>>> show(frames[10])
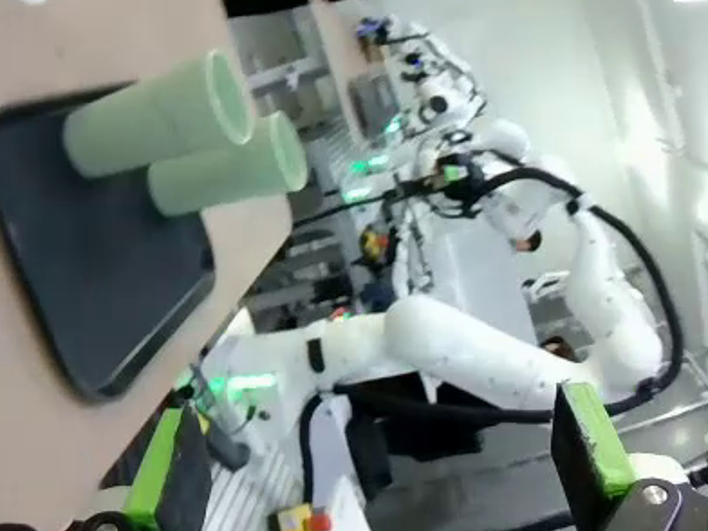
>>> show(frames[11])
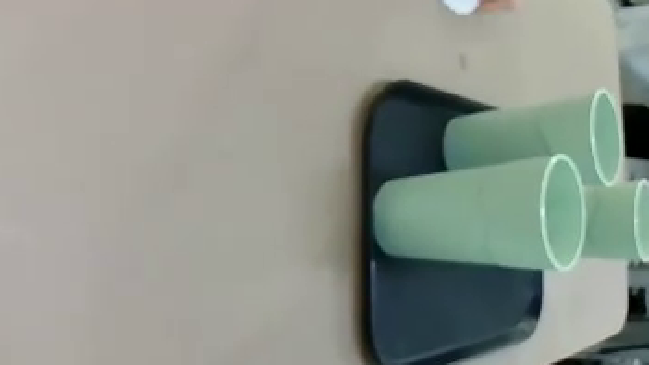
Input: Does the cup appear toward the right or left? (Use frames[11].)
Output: right
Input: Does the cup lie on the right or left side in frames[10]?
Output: left
